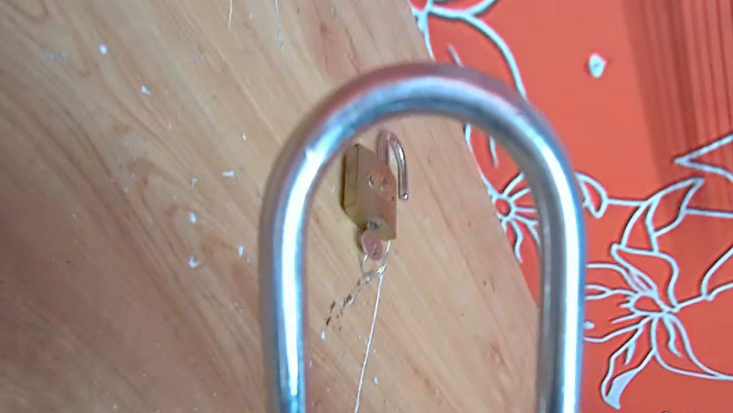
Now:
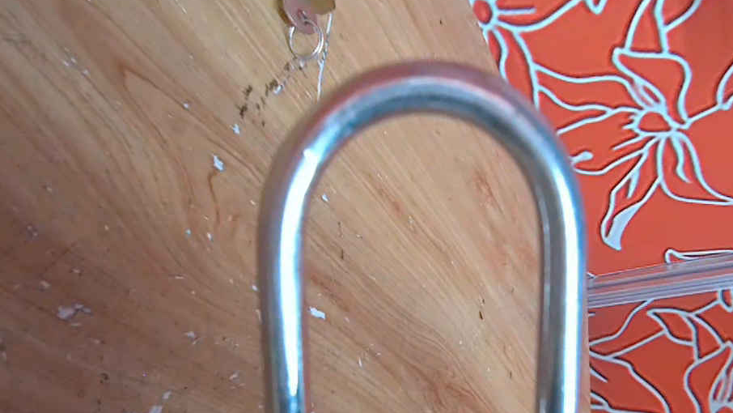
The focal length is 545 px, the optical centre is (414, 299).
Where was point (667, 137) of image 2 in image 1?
[659, 317]
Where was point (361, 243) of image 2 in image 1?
out of view
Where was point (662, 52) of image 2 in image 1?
[653, 251]
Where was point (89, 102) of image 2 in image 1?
[241, 330]
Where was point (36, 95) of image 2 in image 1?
[214, 331]
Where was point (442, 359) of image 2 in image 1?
out of view
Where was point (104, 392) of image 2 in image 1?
out of view
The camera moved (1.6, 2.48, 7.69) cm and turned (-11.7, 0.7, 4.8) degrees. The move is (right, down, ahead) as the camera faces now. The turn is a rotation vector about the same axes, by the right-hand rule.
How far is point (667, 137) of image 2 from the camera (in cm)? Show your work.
Match in image 1: (659, 317)
Lens distortion: small, but non-square pixels can throw off triangulation
Depth by eye ≈ 61.5 cm
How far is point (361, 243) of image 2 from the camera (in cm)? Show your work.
Match in image 1: out of view, so can't triangulate
Depth by eye ≈ 27.9 cm
